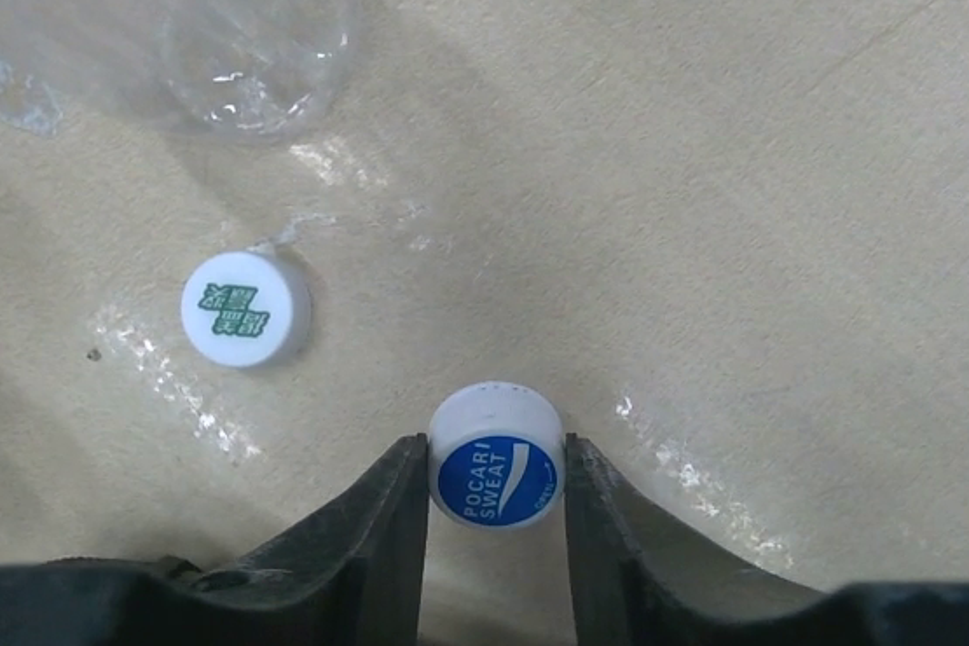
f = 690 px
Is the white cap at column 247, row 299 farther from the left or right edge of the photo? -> right
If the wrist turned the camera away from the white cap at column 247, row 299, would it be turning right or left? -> right
